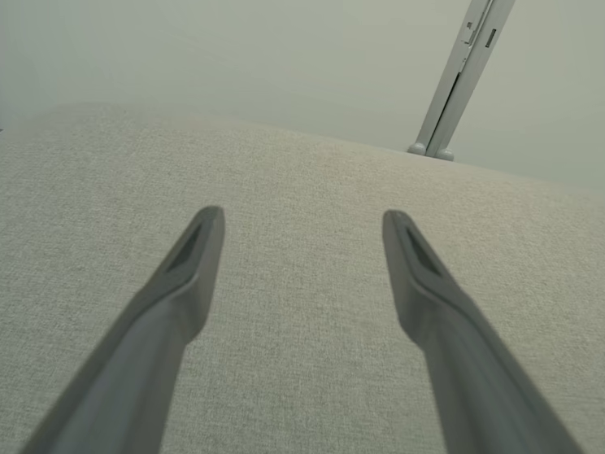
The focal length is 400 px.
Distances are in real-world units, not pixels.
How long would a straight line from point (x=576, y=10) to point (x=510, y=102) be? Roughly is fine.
20 cm
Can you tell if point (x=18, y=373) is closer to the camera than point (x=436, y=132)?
Yes
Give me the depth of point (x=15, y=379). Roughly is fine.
21 cm
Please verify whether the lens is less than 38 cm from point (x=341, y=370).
Yes
